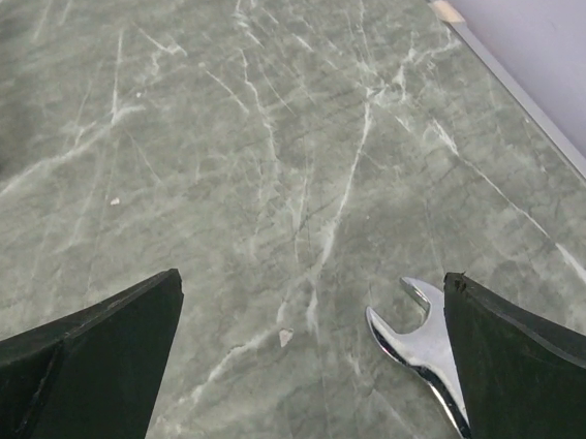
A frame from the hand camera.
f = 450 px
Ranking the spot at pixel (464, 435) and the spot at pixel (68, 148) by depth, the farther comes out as the spot at pixel (68, 148).
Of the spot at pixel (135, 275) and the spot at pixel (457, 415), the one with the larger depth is the spot at pixel (135, 275).
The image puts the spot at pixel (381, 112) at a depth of 29.9 centimetres.
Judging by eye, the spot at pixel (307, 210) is 26.1 centimetres from the camera.
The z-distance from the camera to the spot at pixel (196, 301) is 23.7 centimetres.
